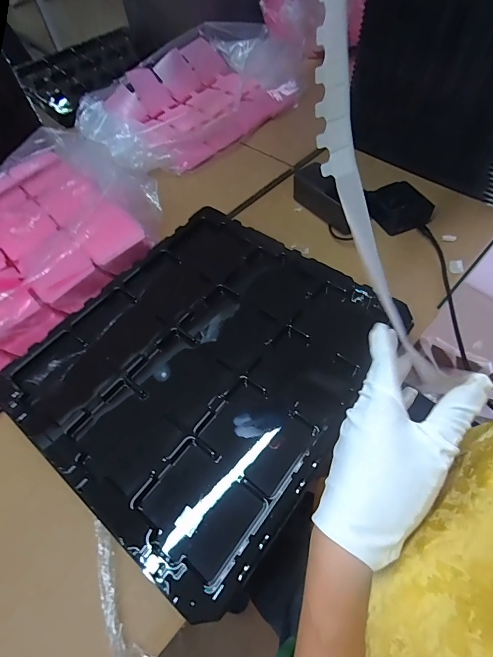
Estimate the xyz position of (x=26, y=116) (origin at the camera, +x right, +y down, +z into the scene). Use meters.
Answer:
(-0.476, -0.457, 0.756)

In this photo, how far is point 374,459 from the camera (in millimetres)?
237

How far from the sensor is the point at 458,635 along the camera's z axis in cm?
17.3

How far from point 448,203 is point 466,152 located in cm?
28.5

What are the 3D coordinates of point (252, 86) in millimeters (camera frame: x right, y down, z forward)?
(14, -532, 769)

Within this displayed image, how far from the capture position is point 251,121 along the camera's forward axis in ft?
2.403

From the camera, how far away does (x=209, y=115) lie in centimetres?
74.9

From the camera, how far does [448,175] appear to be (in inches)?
32.75

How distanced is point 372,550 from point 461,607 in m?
0.048

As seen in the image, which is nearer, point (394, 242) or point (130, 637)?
point (130, 637)

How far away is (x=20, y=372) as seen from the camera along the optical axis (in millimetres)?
405

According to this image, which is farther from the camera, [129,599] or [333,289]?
[333,289]

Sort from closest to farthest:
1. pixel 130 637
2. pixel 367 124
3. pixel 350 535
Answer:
1. pixel 350 535
2. pixel 130 637
3. pixel 367 124

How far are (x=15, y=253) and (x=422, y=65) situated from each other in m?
0.714

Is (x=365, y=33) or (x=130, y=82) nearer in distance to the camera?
(x=365, y=33)

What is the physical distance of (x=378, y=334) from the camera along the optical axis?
1.006 feet

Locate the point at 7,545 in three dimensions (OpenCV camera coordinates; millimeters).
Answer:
(-415, 377, 609)

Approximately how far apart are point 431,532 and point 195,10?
1200 millimetres

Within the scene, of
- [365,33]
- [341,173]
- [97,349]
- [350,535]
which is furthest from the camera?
[365,33]

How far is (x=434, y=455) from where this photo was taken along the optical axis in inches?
8.87

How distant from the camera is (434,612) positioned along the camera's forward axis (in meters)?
0.187

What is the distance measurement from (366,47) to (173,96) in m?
0.421

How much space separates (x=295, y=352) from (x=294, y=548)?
272 mm
